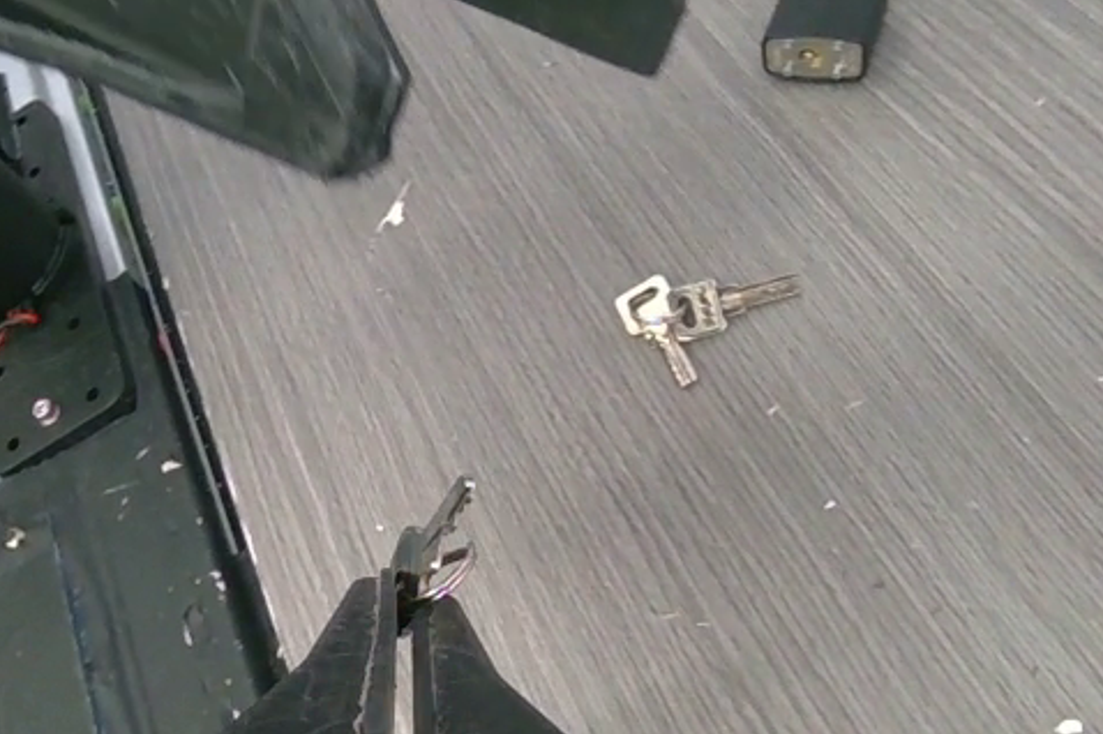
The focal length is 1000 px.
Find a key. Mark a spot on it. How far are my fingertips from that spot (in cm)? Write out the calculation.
Where the fingertips would meet: pixel (405, 610), depth ≈ 14.9 cm
Key: pixel (709, 303), depth ≈ 31.8 cm
Ahead = object depth - fingertip depth = 31.8 - 14.9 = 16.9 cm
Right of the fingertips ≈ 9.4 cm
Down from the fingertips ≈ -7.9 cm
Distance = √(ahead² + right² + down²) = √(16.9² + 9.4² + (-7.9)²) = 20.9 cm
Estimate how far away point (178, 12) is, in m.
0.091
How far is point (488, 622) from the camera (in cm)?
30.9
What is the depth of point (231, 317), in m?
0.397
